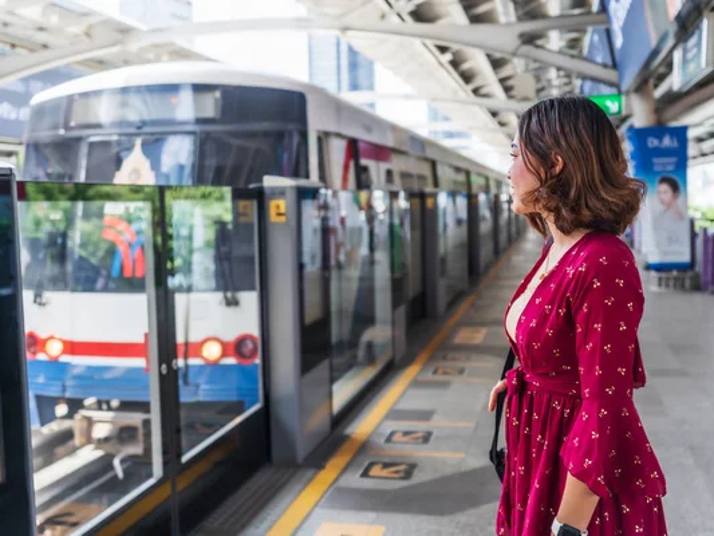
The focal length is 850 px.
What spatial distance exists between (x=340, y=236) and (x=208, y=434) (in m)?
2.66

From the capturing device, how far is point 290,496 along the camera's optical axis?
4743 mm

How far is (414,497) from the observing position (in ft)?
15.3

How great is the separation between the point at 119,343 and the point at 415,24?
10206mm

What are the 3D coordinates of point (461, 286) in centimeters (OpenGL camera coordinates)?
(174, -30, -1421)

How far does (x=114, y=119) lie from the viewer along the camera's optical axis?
6.40 metres

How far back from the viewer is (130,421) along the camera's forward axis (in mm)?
4907

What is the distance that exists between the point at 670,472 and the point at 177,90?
4267mm

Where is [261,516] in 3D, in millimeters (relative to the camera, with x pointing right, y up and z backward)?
(-495, -1293, -4461)

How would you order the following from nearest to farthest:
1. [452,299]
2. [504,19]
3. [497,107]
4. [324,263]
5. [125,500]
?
1. [125,500]
2. [324,263]
3. [452,299]
4. [504,19]
5. [497,107]

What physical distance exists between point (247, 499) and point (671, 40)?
6.21m

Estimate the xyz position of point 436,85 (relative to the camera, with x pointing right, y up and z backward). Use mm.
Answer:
(2159, 4993, -23303)

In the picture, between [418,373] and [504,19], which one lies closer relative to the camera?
[418,373]

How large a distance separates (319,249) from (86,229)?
5.06ft

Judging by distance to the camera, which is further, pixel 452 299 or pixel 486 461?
pixel 452 299

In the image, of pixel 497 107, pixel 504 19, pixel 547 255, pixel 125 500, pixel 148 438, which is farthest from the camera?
pixel 497 107

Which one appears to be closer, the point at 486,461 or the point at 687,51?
the point at 486,461

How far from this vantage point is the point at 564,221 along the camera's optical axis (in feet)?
6.08

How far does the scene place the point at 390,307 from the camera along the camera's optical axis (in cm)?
846

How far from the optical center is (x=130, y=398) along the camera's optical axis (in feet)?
16.5

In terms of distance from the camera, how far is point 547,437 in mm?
1904

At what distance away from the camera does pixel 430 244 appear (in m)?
11.0

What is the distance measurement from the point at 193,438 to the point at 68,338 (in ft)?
3.15
